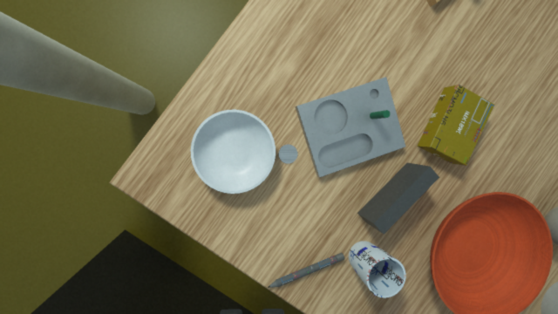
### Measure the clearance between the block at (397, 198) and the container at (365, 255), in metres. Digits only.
0.023

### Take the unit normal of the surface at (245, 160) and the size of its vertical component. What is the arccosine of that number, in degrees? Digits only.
1

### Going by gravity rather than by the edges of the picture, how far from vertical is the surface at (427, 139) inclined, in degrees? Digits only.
1

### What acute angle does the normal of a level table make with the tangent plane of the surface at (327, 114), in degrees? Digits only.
90

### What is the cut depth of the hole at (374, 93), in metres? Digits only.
0.006

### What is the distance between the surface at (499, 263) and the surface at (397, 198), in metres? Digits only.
0.225

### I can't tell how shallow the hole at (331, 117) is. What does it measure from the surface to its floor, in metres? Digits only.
0.007

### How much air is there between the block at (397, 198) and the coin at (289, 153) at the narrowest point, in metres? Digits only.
0.117

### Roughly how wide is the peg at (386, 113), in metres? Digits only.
0.009

